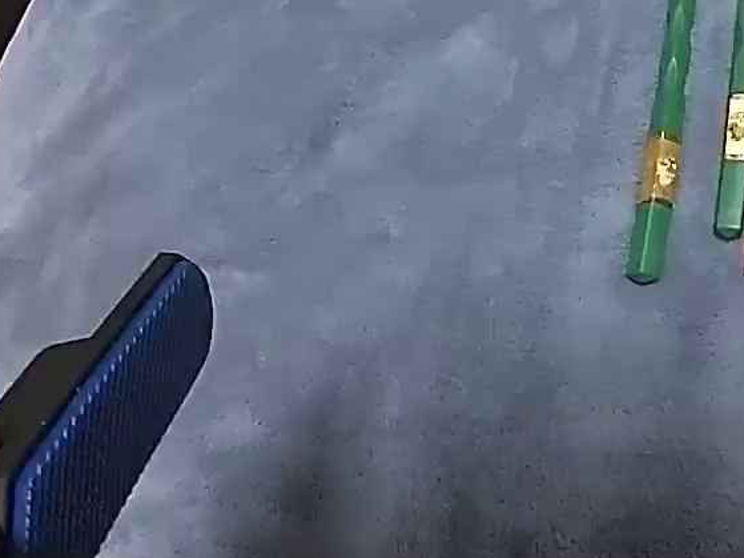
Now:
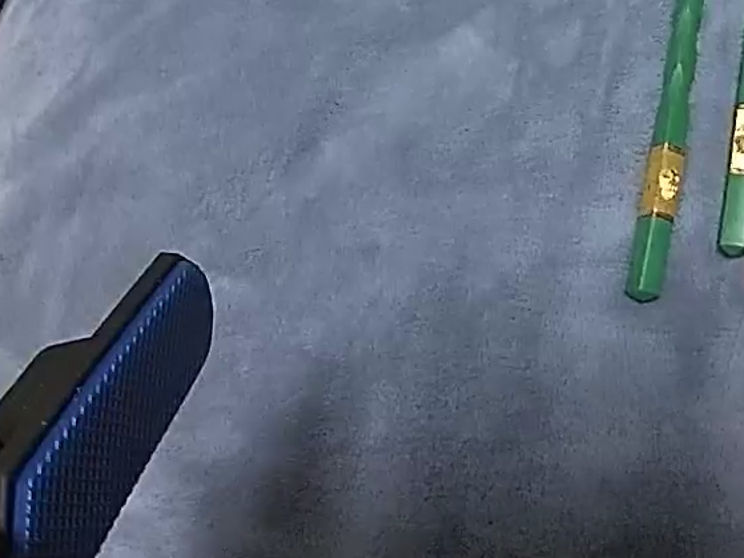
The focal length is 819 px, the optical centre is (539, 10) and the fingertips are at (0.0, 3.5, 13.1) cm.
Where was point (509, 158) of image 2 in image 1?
[513, 151]
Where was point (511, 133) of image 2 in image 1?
[514, 128]
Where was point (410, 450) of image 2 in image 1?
[422, 431]
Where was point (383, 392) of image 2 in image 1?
[396, 375]
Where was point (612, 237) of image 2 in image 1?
[612, 224]
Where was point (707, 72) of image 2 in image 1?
[700, 65]
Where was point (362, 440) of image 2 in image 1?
[376, 422]
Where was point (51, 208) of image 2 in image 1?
[70, 212]
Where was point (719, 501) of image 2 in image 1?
[723, 475]
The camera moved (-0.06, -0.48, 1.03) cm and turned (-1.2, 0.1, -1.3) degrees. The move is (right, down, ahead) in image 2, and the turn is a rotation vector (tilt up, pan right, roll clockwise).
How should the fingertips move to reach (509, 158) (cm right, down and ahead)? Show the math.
Match in image 1: (513, 151)
Lens distortion: small
With the camera's turn undone = (513, 151) rotated by (1.2, -0.1, 1.3) degrees = (509, 133)
Parallax in y = 133 − 158 = -25 px
Pixels from centre = 133 − 10 = 123 px
Depth = (focal length × move down − pixels from centre × move ahead) ÷ parallax = (819 × (-0.48) − 123 × 1.03) ÷ (-25) = (-393.12 − 126.69) ÷ (-25) = -519.81 ÷ (-25) = 20.8 cm
Right of the camera = (x − centre x) × depth ÷ focal length = (509 − 539) × 20.8 ÷ 819 = -0.8 cm
Down from the camera = (y − centre y) × depth ÷ focal length = (158 − 10) × 20.8 ÷ 819 = 3.8 cm
Offset = (right, down, depth) − fingertips = (-0.8, 3.8, 20.8) − (0.0, 3.5, 13.1) = (-0.8, 0.3, 7.7) cm
Would the fingertips close on that exact spot? no
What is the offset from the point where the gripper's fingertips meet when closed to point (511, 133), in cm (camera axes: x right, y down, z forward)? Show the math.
Match in image 1: (514, 128)
Lens distortion: small
With the camera's turn undone = (514, 128) rotated by (1.2, -0.1, 1.3) degrees = (510, 110)
Parallax in y = 110 − 133 = -23 px
Pixels from centre = 110 − 10 = 100 px
Depth = (focal length × move down − pixels from centre × move ahead) ÷ parallax = (819 × (-0.48) − 100 × 1.03) ÷ (-23) = (-393.12 − 103) ÷ (-23) = -496.12 ÷ (-23) = 21.6 cm
Right of the camera = (x − centre x) × depth ÷ focal length = (511 − 539) × 21.6 ÷ 819 = -0.7 cm
Down from the camera = (y − centre y) × depth ÷ focal length = (133 − 10) × 21.6 ÷ 819 = 3.2 cm
Offset = (right, down, depth) − fingertips = (-0.7, 3.2, 21.6) − (0.0, 3.5, 13.1) = (-0.7, -0.3, 8.5) cm
Would the fingertips close on that exact spot? no
